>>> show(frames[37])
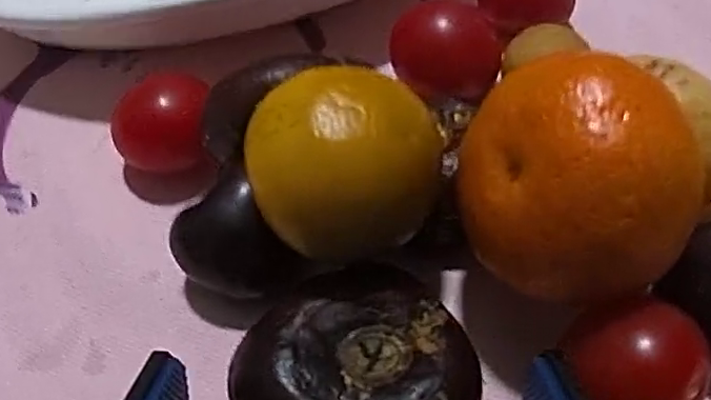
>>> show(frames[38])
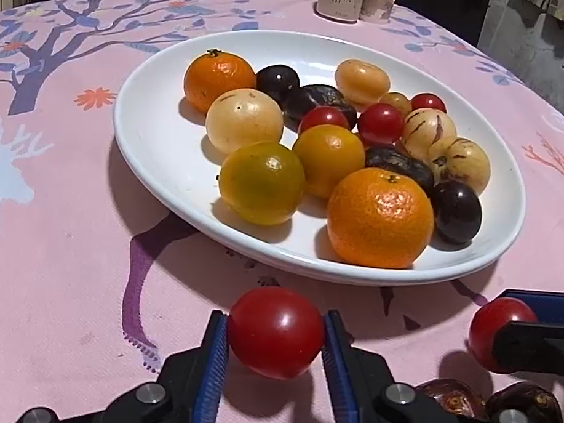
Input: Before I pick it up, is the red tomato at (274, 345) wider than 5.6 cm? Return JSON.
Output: {"result": false}
